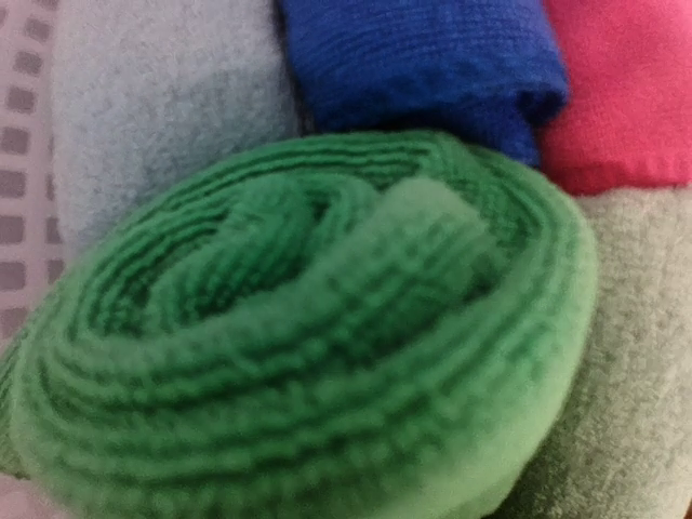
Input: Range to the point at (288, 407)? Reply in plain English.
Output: Around 4.2 centimeters.
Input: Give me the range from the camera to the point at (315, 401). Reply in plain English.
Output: Close to 4.2 centimeters.
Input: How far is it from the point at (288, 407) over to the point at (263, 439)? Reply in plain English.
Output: Approximately 0.5 centimeters.
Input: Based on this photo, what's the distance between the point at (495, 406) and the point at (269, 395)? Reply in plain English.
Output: Looks like 2.8 centimeters.
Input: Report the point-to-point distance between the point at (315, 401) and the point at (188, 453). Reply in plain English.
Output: About 1.8 centimeters, straight-line.
